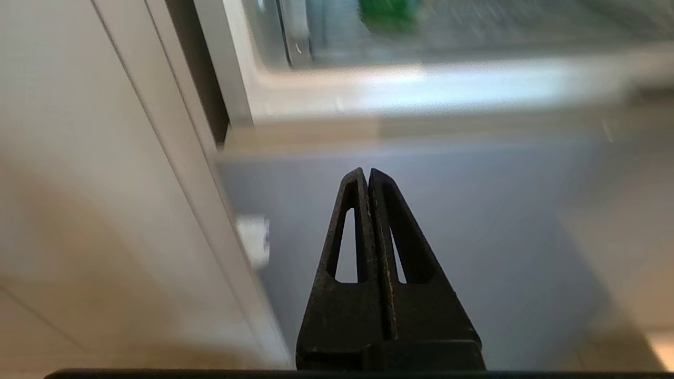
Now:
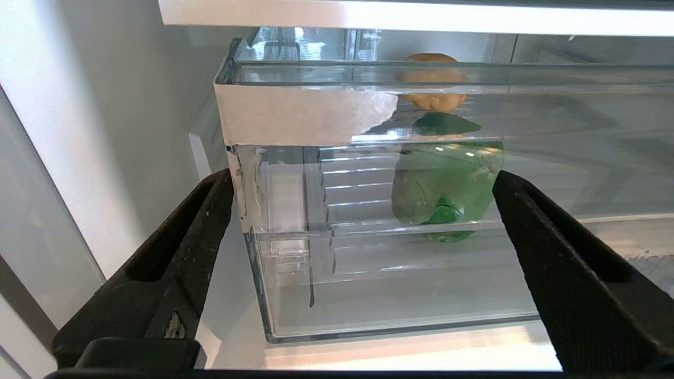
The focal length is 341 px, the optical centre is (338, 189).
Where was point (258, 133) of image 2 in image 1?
out of view
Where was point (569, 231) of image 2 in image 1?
on the gripper
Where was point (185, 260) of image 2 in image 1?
on the gripper
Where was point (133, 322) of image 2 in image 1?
on the gripper
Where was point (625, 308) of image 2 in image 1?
on the gripper
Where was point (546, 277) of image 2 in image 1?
on the gripper
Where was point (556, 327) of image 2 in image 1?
on the gripper
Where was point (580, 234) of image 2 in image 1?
on the gripper
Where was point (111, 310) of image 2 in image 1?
on the gripper
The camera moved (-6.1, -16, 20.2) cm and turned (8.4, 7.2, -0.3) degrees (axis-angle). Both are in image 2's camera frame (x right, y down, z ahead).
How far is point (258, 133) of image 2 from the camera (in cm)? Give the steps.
Match in image 1: out of view, so can't triangulate
Depth ≈ 10.3 cm
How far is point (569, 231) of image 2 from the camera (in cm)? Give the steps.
Match in image 1: it moves with the camera, so can't triangulate
Depth ≈ 9.1 cm
